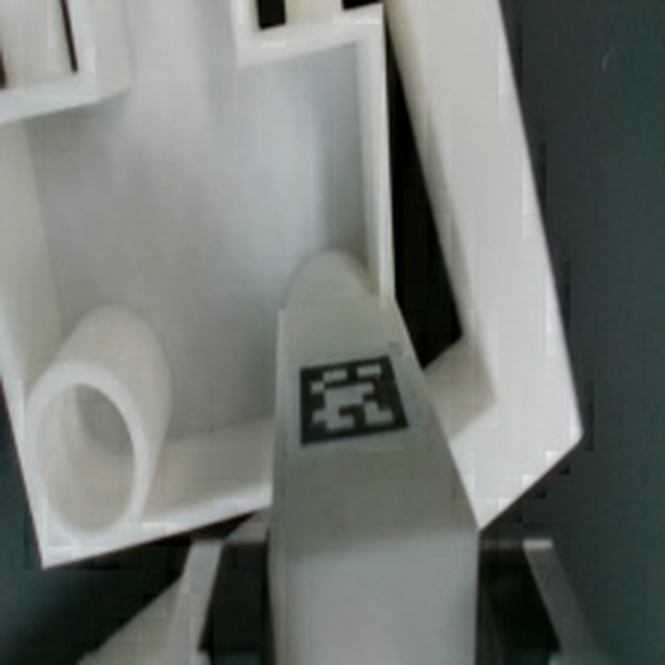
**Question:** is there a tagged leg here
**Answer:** yes

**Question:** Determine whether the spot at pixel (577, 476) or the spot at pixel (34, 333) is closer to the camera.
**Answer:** The closer one is the spot at pixel (34, 333).

